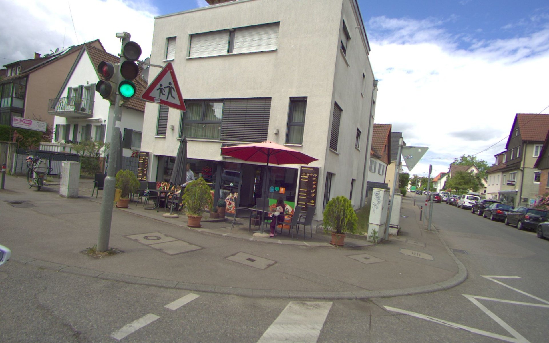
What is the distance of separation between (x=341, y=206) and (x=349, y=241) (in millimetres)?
2189

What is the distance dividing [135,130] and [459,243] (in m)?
20.4

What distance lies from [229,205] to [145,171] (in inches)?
178

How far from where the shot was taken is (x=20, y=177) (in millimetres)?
13594

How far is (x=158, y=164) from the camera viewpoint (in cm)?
1316

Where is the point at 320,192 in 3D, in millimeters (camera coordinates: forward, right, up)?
(9492, 1504, -438)

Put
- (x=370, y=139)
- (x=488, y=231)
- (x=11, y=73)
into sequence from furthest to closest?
(x=11, y=73) → (x=370, y=139) → (x=488, y=231)

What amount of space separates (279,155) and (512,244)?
10.2 m

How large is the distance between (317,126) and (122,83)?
6540 mm

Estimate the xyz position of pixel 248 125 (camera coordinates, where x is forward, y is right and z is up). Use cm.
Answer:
(1091, -107, 199)

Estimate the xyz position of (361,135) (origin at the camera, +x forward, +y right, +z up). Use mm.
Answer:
(15404, 4687, 2298)

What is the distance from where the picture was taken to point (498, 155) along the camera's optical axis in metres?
43.2

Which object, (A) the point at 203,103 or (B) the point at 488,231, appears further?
(B) the point at 488,231

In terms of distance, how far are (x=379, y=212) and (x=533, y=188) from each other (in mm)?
35931

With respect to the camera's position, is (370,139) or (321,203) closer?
(321,203)

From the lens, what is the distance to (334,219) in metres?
6.78

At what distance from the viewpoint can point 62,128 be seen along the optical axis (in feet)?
74.3

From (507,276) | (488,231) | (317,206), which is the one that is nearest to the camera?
(507,276)

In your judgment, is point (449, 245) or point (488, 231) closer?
point (449, 245)

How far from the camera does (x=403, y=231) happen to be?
11.5 m

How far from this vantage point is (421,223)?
15.1 metres

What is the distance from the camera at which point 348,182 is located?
1317cm

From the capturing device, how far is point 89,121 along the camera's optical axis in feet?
65.6
